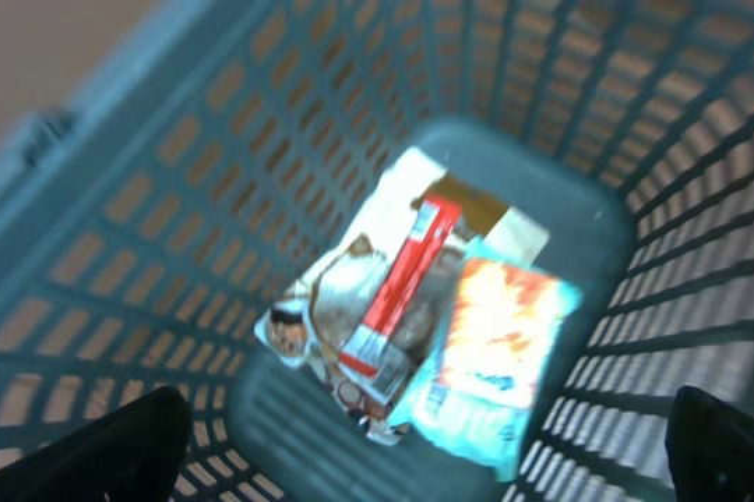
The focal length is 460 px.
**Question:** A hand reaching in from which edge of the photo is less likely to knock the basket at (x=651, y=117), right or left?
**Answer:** Left.

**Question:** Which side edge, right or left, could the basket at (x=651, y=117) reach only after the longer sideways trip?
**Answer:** Left.

